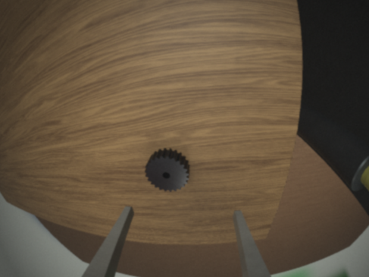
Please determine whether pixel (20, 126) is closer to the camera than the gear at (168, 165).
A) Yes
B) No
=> B
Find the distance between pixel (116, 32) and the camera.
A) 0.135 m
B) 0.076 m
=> A
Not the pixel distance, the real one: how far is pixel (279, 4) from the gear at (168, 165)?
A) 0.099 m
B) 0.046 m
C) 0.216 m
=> C
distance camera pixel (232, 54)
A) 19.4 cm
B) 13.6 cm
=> B
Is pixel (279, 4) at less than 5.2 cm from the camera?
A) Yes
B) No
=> B
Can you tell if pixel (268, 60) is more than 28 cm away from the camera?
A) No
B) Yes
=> A
